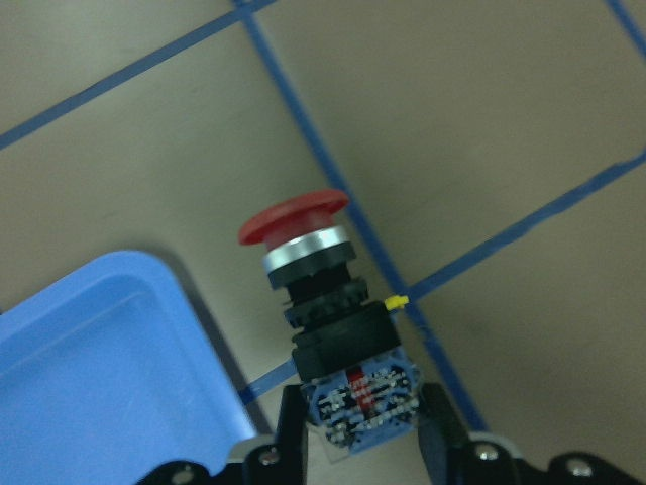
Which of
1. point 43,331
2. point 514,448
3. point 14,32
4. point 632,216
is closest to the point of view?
point 514,448

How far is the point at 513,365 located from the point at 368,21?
9.53 inches

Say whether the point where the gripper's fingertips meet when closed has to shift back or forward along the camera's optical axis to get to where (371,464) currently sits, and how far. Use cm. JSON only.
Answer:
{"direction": "forward", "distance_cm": 11.7}

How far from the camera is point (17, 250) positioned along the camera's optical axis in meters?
0.30

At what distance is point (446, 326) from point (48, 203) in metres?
0.27

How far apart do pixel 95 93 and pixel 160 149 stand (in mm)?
61

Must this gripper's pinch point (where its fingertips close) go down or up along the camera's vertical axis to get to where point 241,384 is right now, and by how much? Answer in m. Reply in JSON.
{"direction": "down", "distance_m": 0.028}

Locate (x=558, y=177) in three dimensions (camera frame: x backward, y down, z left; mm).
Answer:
(-300, -41, -149)

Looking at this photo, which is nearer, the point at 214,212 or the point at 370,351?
the point at 370,351

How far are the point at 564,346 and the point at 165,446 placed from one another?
249 millimetres

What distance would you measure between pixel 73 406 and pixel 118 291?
0.08m

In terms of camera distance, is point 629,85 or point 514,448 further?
point 629,85

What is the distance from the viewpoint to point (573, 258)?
0.29 metres

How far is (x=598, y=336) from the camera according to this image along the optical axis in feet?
0.94

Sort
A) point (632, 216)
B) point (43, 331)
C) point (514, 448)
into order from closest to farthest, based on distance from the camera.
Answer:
point (514, 448), point (43, 331), point (632, 216)

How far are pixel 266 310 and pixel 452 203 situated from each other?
136 mm

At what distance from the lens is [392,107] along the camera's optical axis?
308mm

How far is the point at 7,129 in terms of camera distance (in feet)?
1.01

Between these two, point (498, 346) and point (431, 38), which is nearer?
point (498, 346)

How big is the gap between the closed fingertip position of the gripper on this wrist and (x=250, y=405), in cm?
14.2

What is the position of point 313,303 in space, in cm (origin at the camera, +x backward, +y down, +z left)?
(-14.2, 1.9, 0.4)

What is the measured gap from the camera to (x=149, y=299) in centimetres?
29.2

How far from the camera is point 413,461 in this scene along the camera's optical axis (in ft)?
0.91

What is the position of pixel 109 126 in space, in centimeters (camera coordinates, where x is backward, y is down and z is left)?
(-31.2, -7.7, 14.6)

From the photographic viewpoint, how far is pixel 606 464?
10.6cm

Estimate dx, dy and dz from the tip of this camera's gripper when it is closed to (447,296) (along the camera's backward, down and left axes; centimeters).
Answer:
(-12.8, -2.5, -6.2)

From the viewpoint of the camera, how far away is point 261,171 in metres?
0.31
